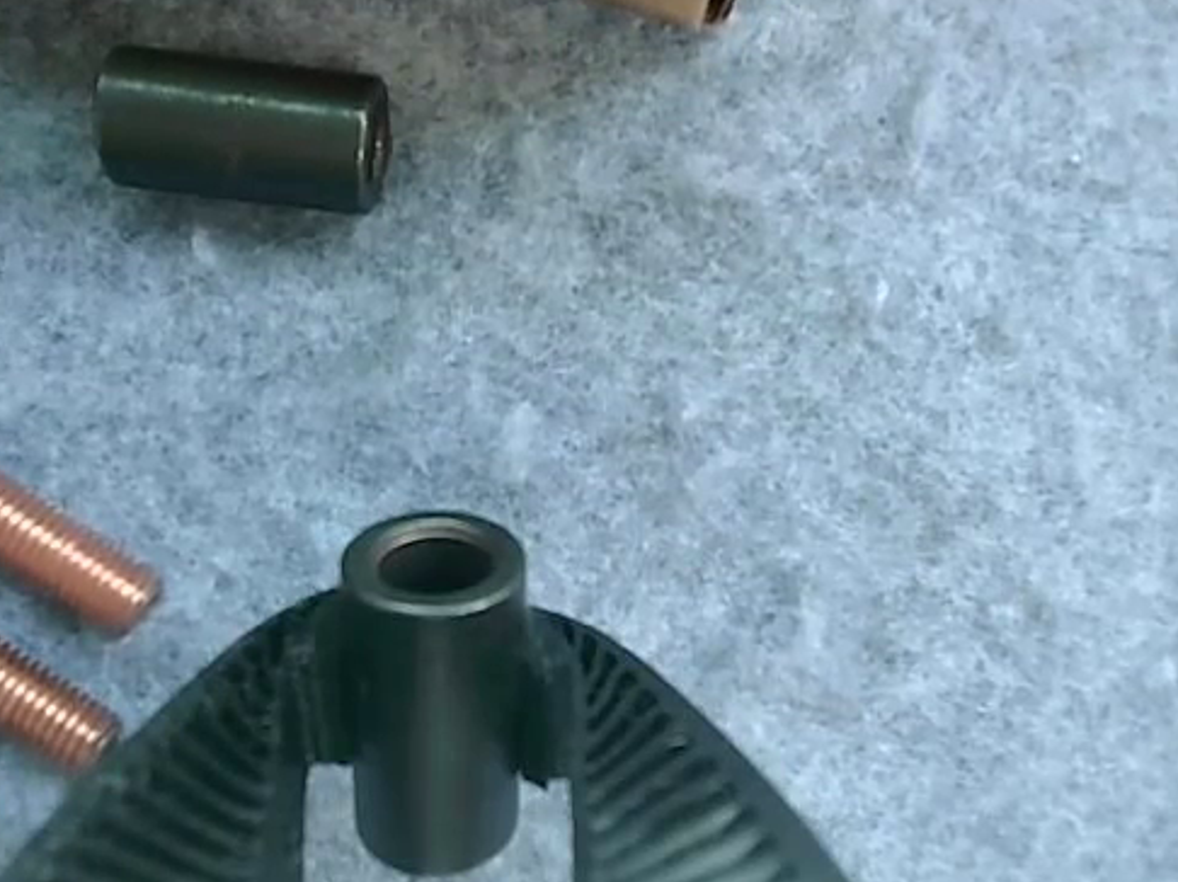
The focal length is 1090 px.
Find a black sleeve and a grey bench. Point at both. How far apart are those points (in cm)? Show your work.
Black sleeve: pixel (430, 706), depth ~ 10.7 cm
Grey bench: pixel (934, 335), depth ~ 15.0 cm
Offset across the image ~ 7.5 cm
Depth offset = 15.0 - 10.7 = 4.3 cm
Straight-line distance = sqrt(offset across the image**2 + depth offset**2) = sqrt(7.5**2 + 4.3**2) = 8.6 cm
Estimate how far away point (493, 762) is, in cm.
11.2
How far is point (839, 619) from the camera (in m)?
0.145
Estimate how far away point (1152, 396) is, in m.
0.150
